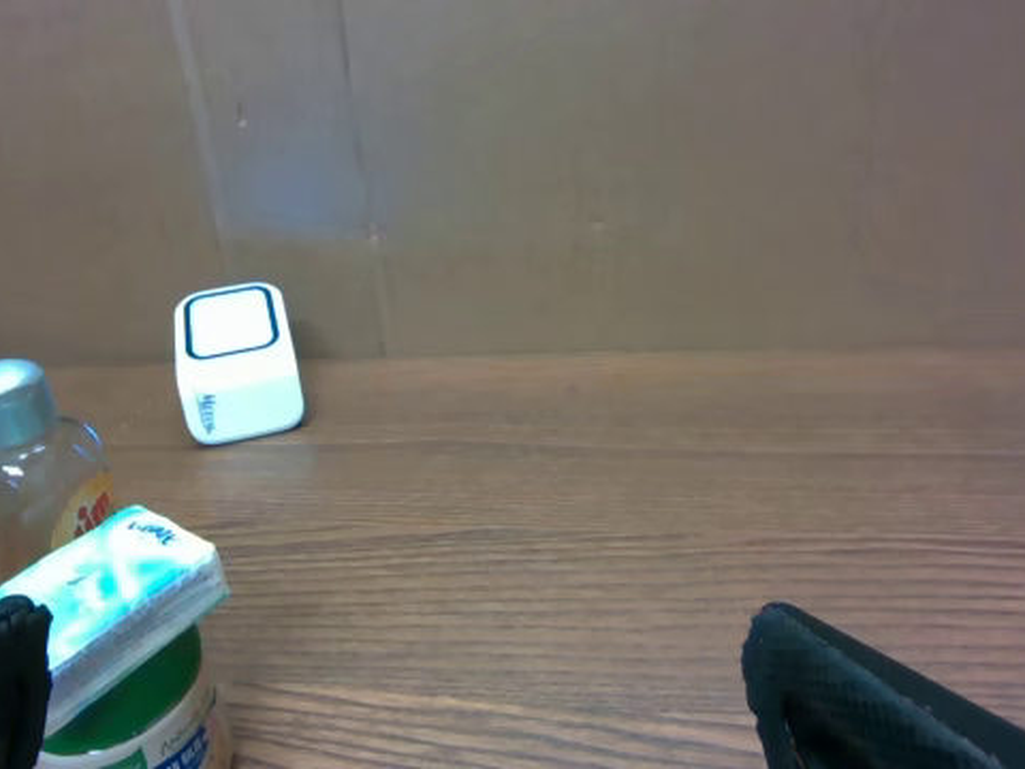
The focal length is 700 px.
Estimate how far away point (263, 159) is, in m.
0.606
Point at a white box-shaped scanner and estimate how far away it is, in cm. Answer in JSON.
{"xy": [233, 338], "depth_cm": 54.3}
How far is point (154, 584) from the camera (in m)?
0.226
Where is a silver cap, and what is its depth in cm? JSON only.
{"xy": [5, 398], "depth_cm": 25.5}
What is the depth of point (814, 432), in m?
0.466
